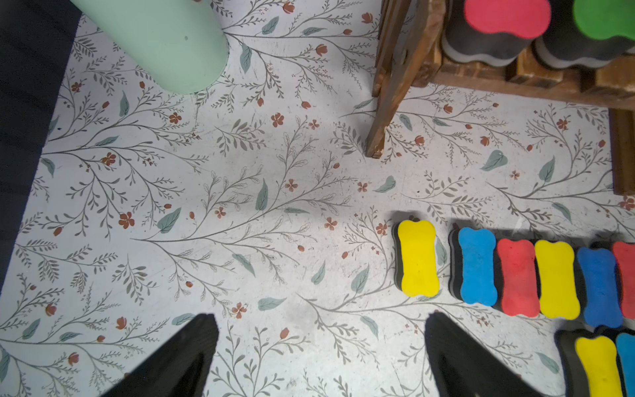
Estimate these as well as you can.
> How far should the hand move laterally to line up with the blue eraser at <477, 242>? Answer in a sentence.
The left/right displacement of the blue eraser at <477, 242> relative to the tool tip is 6.5 in right.
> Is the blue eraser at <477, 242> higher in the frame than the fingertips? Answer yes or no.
Yes.
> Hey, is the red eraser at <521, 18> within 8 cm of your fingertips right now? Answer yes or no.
no
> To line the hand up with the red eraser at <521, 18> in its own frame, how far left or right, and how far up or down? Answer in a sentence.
The alignment correction needed for the red eraser at <521, 18> in the gripper frame is 3.5 in right and 4.3 in up.
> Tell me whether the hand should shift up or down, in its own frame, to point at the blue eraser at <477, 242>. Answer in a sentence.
In the gripper frame, pointing straight at the blue eraser at <477, 242> requires the gripper to move down.
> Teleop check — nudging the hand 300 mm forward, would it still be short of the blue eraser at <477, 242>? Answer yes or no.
no
